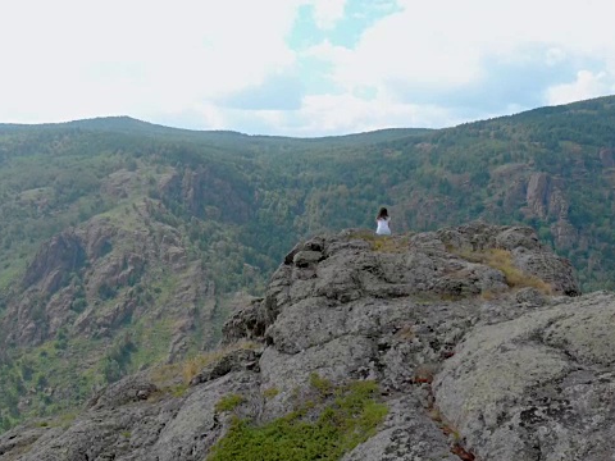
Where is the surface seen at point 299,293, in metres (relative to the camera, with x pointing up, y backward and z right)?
(-2.00, -17.39, -0.27)

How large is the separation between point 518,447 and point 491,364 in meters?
2.19

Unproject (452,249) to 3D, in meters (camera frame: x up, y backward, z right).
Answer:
(-0.73, -21.61, 5.62)

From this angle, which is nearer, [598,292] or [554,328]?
[554,328]

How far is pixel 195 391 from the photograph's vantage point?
47.6 feet

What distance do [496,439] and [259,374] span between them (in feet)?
21.4

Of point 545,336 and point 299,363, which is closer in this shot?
point 545,336

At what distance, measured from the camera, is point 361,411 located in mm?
11595

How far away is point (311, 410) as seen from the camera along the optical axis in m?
12.0

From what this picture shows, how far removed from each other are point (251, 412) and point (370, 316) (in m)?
4.39

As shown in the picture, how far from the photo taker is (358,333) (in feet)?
47.5

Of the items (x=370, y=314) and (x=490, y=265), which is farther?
(x=490, y=265)

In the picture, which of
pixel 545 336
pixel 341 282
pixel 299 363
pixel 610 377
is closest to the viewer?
pixel 610 377

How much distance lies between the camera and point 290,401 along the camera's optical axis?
12431 mm

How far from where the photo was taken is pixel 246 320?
67.3 feet

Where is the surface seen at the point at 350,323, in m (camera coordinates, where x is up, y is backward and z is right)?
(-2.54, -15.12, 1.17)

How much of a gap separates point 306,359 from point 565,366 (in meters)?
5.92

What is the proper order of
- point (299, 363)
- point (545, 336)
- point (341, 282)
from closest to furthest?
point (545, 336) < point (299, 363) < point (341, 282)

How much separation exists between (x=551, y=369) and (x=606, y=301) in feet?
10.6

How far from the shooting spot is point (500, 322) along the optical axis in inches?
534

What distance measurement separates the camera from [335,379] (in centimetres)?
1281

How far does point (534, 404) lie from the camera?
9.88 meters

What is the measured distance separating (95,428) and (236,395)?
386 centimetres
